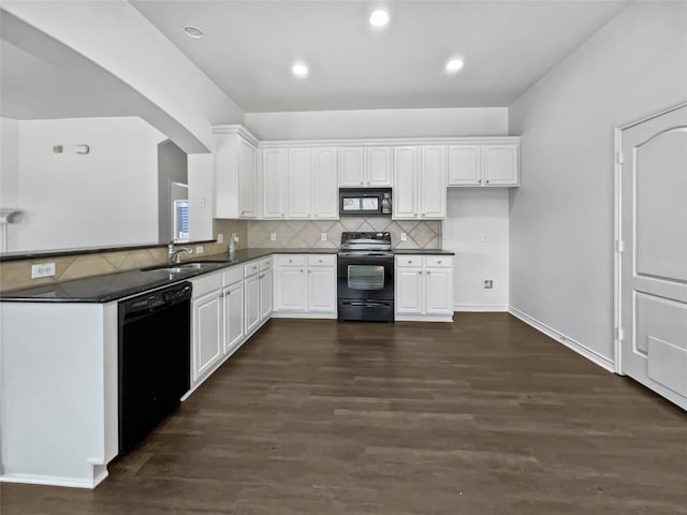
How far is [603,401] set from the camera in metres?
2.40

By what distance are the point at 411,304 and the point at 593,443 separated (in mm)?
2694

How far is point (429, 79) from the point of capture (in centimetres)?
399

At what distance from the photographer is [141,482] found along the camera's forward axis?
5.36ft

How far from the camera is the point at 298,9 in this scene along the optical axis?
8.85ft

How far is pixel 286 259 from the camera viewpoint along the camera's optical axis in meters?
4.64

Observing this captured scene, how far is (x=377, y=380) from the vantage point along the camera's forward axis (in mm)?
2752

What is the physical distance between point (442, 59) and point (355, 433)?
355 cm

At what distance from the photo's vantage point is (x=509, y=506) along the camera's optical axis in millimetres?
1475

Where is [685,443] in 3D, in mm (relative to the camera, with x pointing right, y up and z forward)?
(1925, -1049, 1921)

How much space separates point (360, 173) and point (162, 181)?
2978 millimetres

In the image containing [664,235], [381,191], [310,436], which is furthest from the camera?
[381,191]

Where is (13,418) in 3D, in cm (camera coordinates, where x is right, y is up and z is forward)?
(-158, -77, 163)

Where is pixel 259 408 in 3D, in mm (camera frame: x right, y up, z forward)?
(-572, -1023, 2314)

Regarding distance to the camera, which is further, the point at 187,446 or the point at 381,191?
the point at 381,191

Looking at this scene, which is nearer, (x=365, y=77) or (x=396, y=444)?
(x=396, y=444)

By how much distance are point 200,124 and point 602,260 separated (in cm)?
428

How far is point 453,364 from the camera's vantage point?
309cm

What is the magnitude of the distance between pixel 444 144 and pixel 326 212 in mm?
1878

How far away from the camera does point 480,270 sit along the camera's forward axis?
16.6 feet

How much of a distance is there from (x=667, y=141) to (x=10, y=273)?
162 inches

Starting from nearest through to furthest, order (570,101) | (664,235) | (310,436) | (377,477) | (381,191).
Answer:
(377,477) → (310,436) → (664,235) → (570,101) → (381,191)

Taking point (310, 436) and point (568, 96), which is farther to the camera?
point (568, 96)
